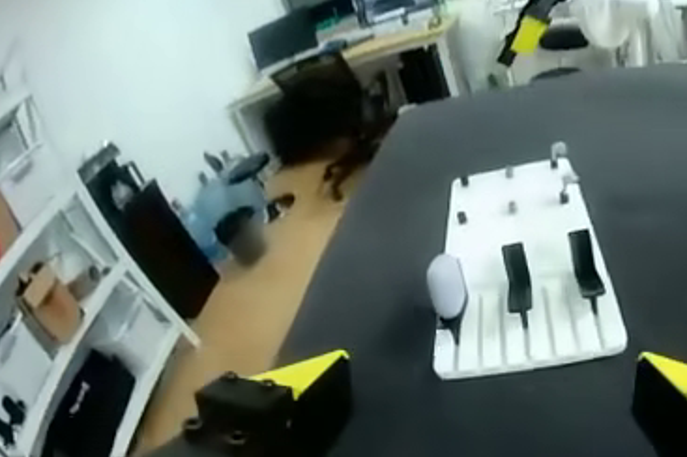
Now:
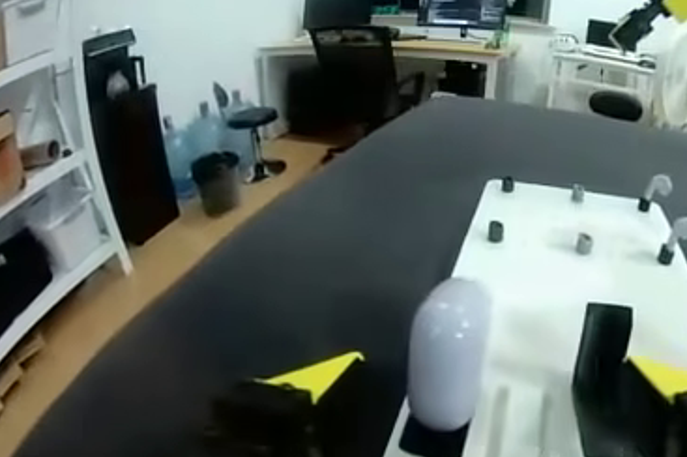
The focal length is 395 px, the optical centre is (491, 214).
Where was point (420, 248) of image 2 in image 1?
[425, 241]
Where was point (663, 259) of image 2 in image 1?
[563, 200]
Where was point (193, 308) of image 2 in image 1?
[318, 320]
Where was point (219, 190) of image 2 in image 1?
[245, 240]
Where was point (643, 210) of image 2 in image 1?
[553, 168]
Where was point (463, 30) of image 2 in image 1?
[403, 18]
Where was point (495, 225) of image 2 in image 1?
[460, 214]
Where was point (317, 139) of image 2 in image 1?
[311, 161]
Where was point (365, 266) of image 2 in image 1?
[400, 262]
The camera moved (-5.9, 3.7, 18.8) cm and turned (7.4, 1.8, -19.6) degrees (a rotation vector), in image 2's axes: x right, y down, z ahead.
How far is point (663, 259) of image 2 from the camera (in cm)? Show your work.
Same point in image 1: (563, 200)
Lens distortion: too large to triangulate
Depth ≈ 25.0 cm
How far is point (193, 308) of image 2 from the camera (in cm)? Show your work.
Same point in image 1: (318, 320)
Lens distortion: too large to triangulate
Depth ≈ 17.9 cm
